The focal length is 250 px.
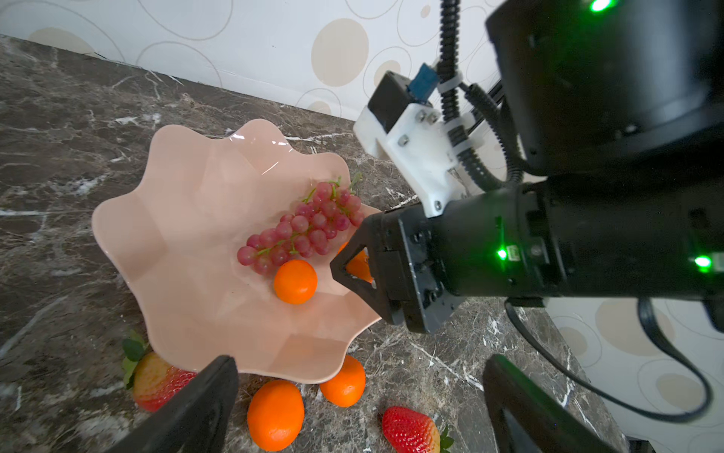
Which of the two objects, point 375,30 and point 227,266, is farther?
point 375,30

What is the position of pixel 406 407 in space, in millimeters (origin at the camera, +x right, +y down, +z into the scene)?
(51, 184, 275)

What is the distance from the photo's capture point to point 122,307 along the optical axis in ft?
0.652

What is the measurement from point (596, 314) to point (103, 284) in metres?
0.790

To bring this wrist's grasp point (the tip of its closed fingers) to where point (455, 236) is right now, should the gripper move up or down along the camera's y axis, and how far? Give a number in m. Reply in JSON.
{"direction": "up", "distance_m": 0.046}

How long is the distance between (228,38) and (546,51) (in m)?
0.414

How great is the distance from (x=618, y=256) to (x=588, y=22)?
0.077 m

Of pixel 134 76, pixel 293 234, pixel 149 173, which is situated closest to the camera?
pixel 149 173

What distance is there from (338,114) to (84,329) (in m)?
0.471

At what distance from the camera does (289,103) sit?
0.462m

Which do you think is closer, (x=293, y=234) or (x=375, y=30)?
(x=293, y=234)

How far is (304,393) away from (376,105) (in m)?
0.236

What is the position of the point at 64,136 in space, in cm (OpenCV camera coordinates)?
(-27.9, -8.0, 24.0)

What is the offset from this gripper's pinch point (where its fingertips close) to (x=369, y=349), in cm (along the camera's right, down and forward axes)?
(1.3, 8.0, 19.4)

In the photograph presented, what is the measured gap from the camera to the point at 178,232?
8.81 inches

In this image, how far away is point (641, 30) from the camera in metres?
0.070

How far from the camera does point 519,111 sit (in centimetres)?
9.7

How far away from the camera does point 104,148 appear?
25.2 centimetres

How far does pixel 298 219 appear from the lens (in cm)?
27.3

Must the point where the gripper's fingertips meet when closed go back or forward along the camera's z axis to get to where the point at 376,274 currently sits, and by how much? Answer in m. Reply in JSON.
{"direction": "forward", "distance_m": 0.065}

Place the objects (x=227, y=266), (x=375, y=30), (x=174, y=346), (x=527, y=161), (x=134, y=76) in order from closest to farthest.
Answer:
(x=527, y=161) < (x=174, y=346) < (x=227, y=266) < (x=134, y=76) < (x=375, y=30)

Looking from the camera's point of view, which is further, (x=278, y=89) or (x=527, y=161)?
(x=278, y=89)

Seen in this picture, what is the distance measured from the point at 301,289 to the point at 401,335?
0.152 meters

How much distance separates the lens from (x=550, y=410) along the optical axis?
6.6 centimetres

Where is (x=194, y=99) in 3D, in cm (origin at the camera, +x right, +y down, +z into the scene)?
(-22.3, -16.0, 34.3)

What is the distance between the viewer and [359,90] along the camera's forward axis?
1.665 ft

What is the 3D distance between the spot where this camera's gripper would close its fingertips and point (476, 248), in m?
0.083
